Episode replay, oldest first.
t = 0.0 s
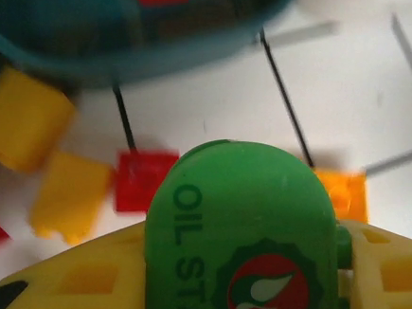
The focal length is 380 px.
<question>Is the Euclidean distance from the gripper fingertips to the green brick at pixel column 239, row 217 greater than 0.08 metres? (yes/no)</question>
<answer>no</answer>
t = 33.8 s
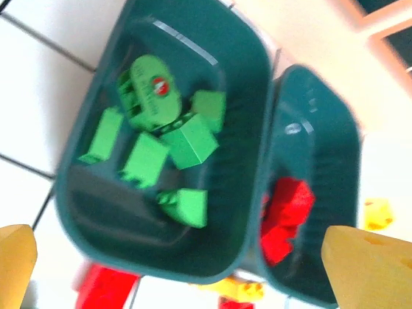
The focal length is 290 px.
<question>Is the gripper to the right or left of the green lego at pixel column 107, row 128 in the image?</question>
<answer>right</answer>
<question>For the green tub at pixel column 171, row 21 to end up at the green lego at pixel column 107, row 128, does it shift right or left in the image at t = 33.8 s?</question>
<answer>left</answer>
